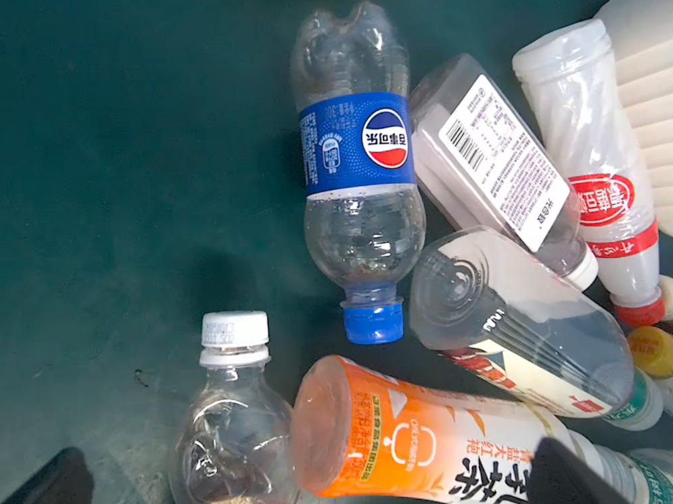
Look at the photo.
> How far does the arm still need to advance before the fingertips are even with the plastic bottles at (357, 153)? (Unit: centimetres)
Approx. 13.8 centimetres.
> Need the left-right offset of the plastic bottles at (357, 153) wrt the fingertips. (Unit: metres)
0.028 metres right.
